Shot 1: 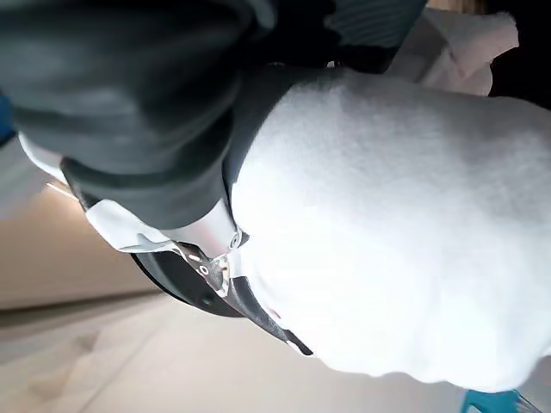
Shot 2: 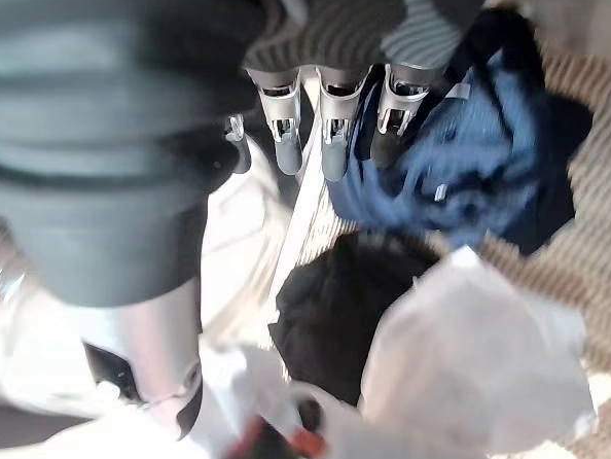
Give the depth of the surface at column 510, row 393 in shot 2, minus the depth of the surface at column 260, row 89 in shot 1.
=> 12.3cm
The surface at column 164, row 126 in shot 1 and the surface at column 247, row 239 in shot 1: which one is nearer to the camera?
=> the surface at column 164, row 126 in shot 1
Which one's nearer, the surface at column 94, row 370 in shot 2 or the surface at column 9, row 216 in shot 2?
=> the surface at column 9, row 216 in shot 2
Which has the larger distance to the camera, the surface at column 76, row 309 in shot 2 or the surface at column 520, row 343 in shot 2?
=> the surface at column 520, row 343 in shot 2
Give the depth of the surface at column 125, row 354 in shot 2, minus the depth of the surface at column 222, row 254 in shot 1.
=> -5.4cm
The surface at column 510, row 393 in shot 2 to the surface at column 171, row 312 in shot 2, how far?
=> 23.1cm
